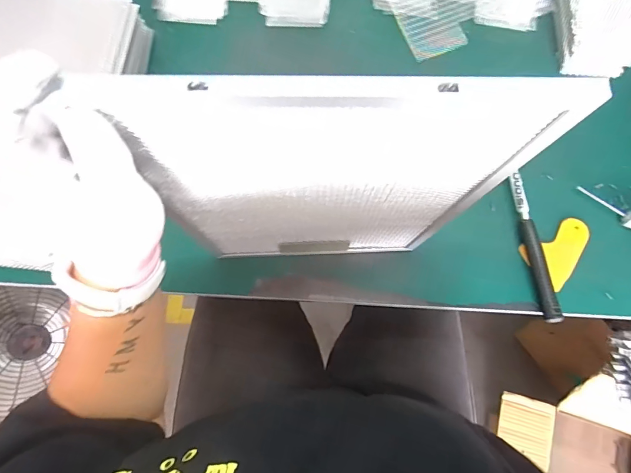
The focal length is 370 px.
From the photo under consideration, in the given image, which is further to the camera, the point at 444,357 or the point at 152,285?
the point at 444,357

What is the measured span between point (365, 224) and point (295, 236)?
8.8 centimetres

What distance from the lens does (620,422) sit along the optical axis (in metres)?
0.638

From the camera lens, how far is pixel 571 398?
0.775 m

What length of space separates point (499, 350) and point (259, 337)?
3.185ft

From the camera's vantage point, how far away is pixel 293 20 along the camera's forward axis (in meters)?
0.573

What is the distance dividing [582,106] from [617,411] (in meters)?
0.706

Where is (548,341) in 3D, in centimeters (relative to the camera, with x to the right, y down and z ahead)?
(63.2, 28.5, 101.8)

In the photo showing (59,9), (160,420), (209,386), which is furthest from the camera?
(209,386)

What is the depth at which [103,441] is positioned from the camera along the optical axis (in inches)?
11.58

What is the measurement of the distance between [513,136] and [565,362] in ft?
3.271

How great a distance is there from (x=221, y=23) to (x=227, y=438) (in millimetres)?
562

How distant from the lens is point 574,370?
94.1 cm

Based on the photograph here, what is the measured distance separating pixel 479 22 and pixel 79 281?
66.3cm

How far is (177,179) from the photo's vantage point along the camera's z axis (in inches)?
10.64

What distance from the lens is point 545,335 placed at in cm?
102.9

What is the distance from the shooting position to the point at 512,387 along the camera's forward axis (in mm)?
1185

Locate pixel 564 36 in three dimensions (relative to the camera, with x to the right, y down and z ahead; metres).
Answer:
(0.382, -0.307, 0.574)

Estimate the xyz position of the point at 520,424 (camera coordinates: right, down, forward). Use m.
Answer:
(0.423, 0.388, 0.773)

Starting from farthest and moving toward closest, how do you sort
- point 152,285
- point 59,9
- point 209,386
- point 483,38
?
point 483,38, point 209,386, point 59,9, point 152,285

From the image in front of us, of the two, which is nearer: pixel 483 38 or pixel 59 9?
pixel 59 9

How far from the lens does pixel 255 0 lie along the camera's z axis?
22.96 inches

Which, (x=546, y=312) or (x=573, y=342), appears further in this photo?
(x=573, y=342)
